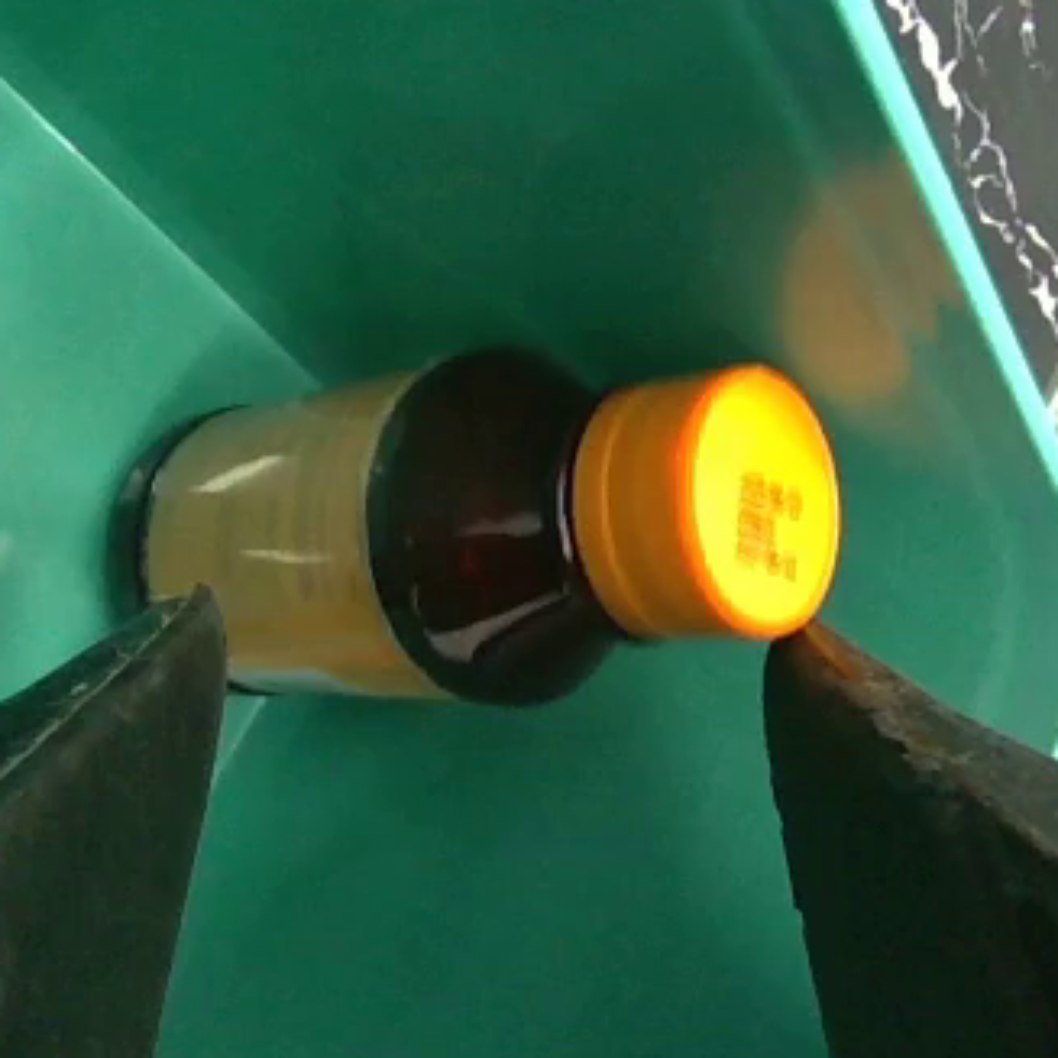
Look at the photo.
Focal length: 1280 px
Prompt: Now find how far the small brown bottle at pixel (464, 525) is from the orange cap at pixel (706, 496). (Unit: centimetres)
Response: 3.0 centimeters.

